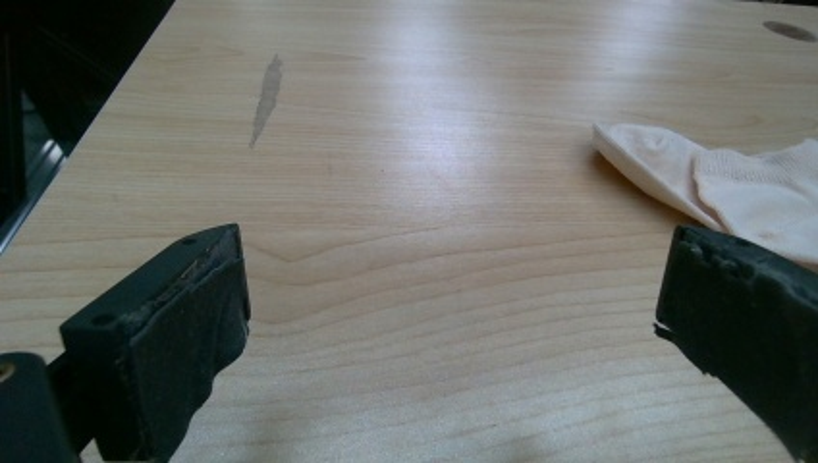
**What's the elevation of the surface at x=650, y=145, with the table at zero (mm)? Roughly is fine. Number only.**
15

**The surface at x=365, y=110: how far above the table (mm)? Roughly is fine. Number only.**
0

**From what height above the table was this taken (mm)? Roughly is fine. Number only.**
117

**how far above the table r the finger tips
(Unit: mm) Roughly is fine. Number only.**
31

